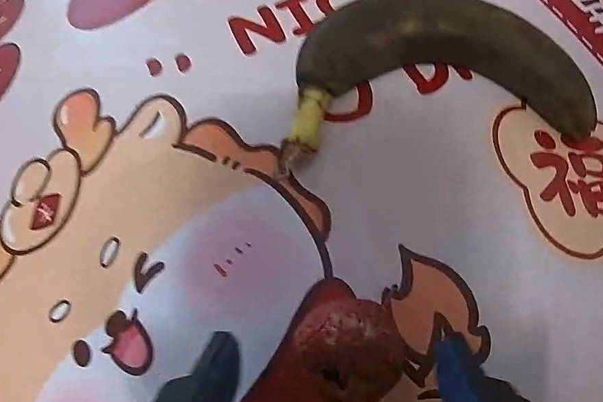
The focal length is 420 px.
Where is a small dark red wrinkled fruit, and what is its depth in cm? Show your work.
Pixel: (347, 341)
Edge pixels: (316, 308), (392, 387)
Span in pixels = sqrt((392 - 316)^2 + (387 - 308)^2) = 110 px
Actual span: about 3.2 cm
Distance = focal length * actual span / span in pixels = 420 * 3.2 / 110 = 12.2 cm
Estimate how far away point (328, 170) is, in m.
0.160
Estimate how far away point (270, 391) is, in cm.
13.2
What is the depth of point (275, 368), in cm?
13.5
